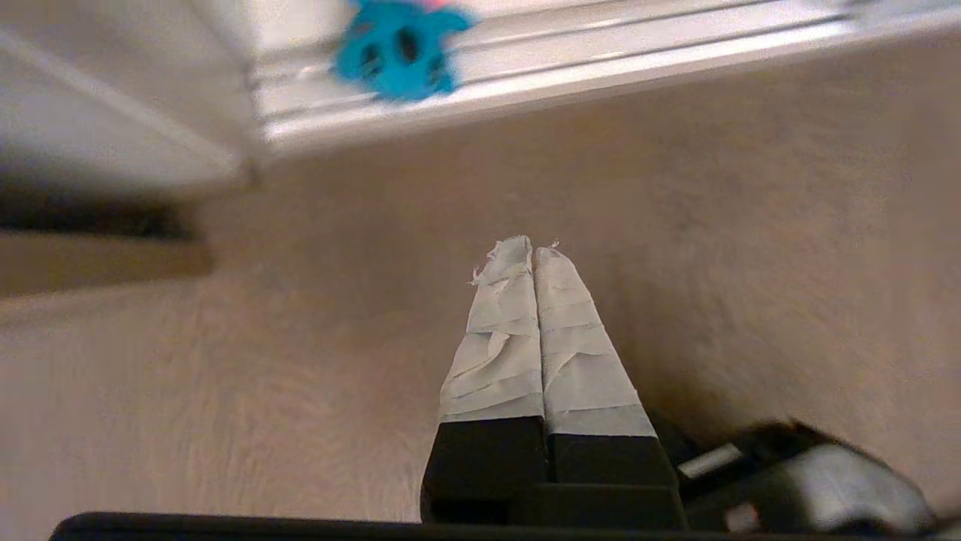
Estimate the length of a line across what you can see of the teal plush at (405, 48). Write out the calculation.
Physical size ≈ 10.7 cm
Edge pixels: (345, 32), (448, 60)
Size in the image = √((448 - 345)² + (60 - 32)²) = 107 px
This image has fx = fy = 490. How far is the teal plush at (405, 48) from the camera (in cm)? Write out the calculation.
Distance from the camera = focal length · physical size / size in the image = 490 · 10.7 / 107 = 49.0 cm
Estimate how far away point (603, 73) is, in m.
0.618
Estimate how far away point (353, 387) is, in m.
0.610
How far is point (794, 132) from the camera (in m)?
0.756
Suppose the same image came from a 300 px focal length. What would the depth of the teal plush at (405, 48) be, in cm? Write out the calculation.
Distance from the camera = focal length · physical size / size in the image = 300 · 10.7 / 107 = 30.0 cm
